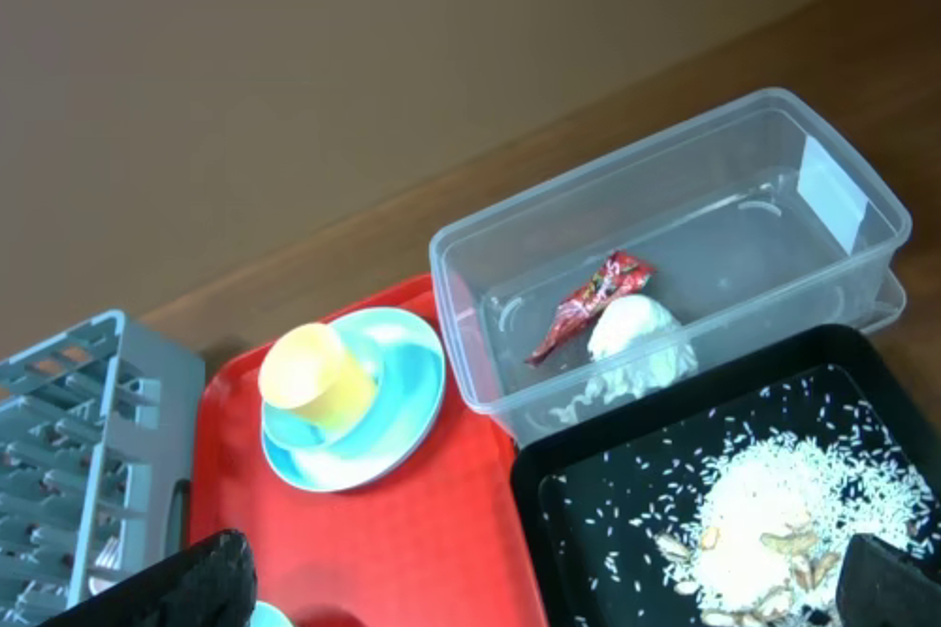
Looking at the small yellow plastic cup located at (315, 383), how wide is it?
3.6 inches
